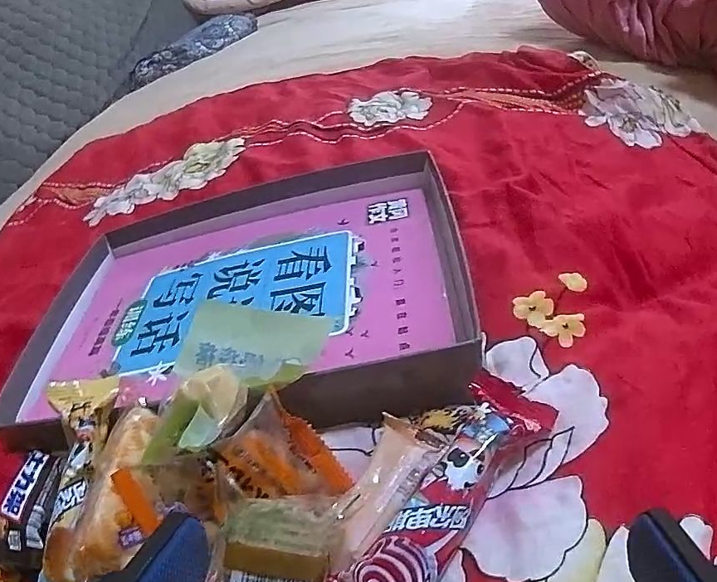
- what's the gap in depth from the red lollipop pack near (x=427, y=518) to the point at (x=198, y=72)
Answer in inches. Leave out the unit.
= 35.0
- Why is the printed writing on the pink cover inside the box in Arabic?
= The writing on the pink cover is in Chinese characters, not Arabic.
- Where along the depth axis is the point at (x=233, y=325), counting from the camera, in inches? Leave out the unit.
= 9.6
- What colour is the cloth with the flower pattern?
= Mostly red
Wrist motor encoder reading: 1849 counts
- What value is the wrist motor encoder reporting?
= 1849 counts
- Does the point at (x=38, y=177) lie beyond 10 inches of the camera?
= Yes
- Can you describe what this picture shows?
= A pile of wrapped snacks lies in front of a shallow box with a pink and blue Chinese-language book cover in it, all on a flowered cloth, with two dark blue gripper tips at the bottom edge.
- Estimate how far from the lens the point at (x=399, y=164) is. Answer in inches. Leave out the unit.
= 15.7
